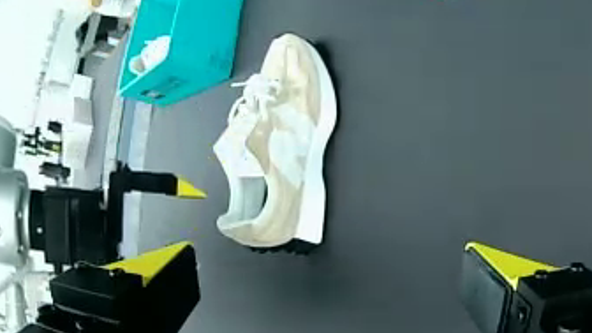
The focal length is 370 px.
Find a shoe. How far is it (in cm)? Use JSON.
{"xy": [268, 148], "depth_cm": 41.6}
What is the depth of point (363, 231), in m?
0.41
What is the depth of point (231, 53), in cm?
69.6
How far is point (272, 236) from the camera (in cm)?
41.2
